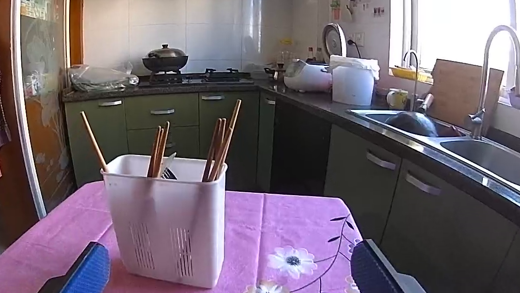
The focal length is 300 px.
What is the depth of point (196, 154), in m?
1.986
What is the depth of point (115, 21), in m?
2.016
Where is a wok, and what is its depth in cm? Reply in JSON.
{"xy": [165, 60], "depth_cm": 187.4}
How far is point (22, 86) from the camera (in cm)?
108.2
